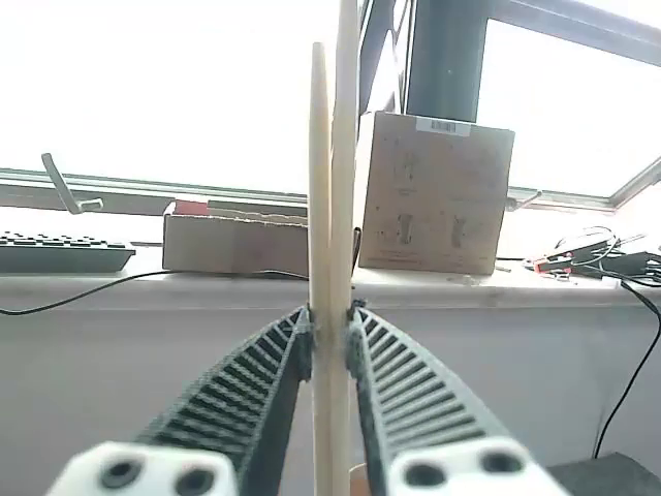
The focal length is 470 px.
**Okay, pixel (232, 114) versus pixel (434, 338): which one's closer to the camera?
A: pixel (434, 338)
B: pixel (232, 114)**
A

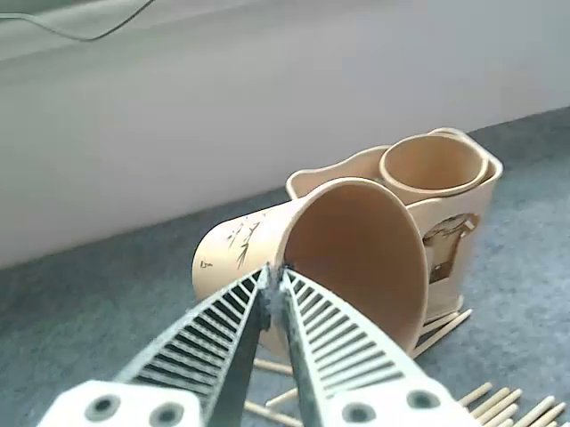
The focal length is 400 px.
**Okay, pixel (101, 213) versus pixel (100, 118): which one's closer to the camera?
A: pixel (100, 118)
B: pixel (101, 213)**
A

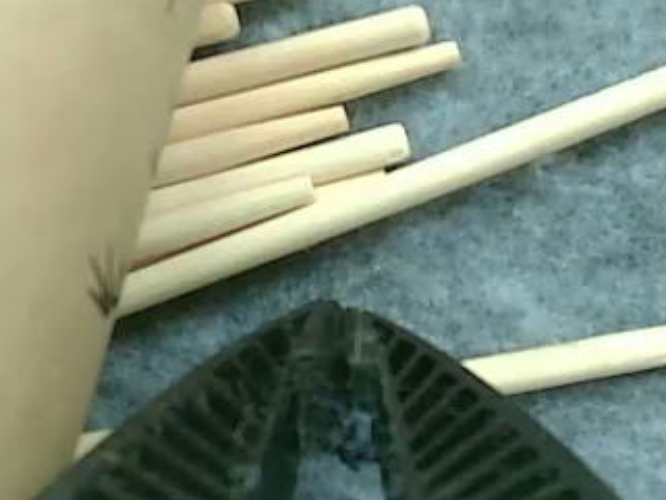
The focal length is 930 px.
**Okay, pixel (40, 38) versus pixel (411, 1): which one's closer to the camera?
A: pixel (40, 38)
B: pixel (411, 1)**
A

